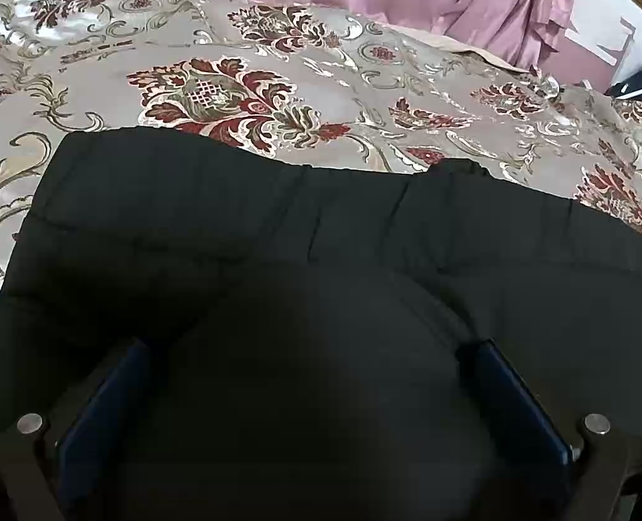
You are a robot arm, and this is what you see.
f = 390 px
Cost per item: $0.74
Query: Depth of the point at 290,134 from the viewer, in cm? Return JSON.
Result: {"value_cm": 29.6}
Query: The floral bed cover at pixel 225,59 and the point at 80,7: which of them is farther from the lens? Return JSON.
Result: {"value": "point at 80,7"}
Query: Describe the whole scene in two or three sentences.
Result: Black, quilted-looking fabric fills most of the view, resting on a light cloth decorated with red flowers and scrolls. Dark gripper fingers with blue pads reach in from the lower left and lower right. Some shiny pink fabric and a few white and dark items can be seen along the top edge.
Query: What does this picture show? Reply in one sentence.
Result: A large piece of black padded fabric lies on a pale cloth with a red and gold floral pattern, with two gripper fingers at the bottom of the view.
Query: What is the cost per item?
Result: The cost per item is $0.74.
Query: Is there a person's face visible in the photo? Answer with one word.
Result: No
